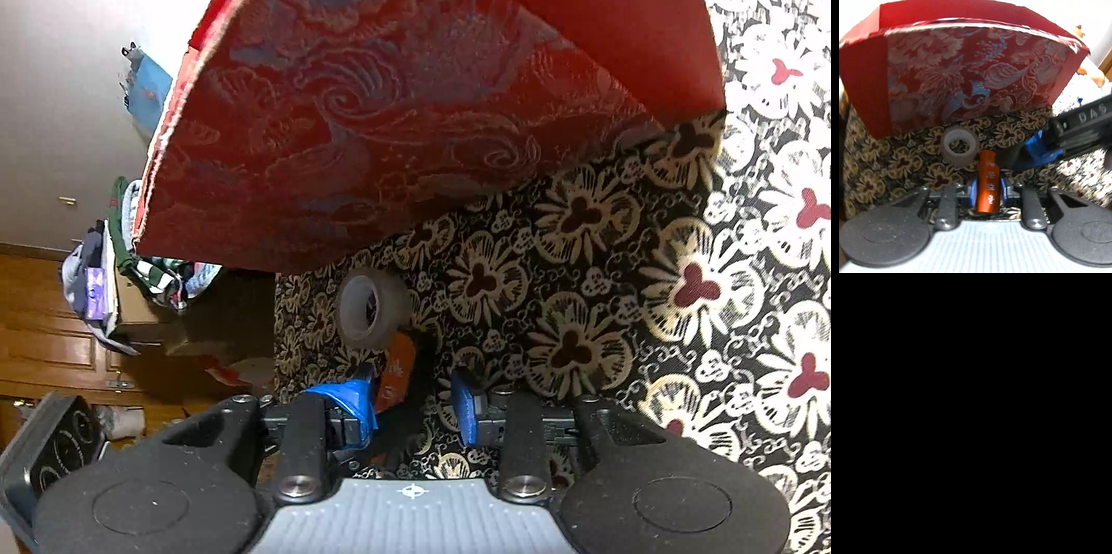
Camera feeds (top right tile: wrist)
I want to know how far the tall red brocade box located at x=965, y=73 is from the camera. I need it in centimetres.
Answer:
Roughly 13.2 centimetres.
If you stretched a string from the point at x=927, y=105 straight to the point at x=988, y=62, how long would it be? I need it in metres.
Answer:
Roughly 0.072 metres.
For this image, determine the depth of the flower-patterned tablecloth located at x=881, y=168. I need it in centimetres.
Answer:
Roughly 14.7 centimetres.
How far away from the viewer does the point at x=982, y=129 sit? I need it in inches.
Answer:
Roughly 7.6 inches.
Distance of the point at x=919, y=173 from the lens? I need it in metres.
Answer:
Roughly 0.152 metres.
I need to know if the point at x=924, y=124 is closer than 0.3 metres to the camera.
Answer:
Yes.
